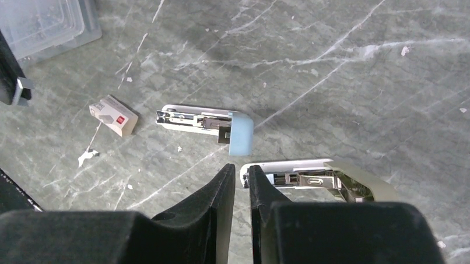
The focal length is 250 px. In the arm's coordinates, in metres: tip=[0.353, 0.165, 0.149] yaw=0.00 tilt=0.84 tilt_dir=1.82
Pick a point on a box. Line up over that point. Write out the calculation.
Box: pixel (108, 110)
Going straight down, the gripper lands at: (281, 147)
Gap right in the image ≈ -0.213 m
Gap up in the image ≈ 0.043 m
Image right, in the arm's axes = (cos(yaw), sin(yaw)) = (cos(0.00), sin(0.00)) = (1.000, 0.000)
Image up, in the arm's axes = (-sin(yaw), cos(yaw)) = (0.000, 1.000)
Move = gap right × image right + gap up × image up = -0.213 × (1.000, 0.000) + 0.043 × (0.000, 1.000) = (-0.213, 0.043) m
Goal = tip + move = (0.353, 0.165) + (-0.213, 0.043) = (0.140, 0.208) m
Distance to move = √((-0.213)² + 0.043²) = 0.217 m
Lined up before moving (within 0.02 m)? 0.217 ≥ 0.02, so no
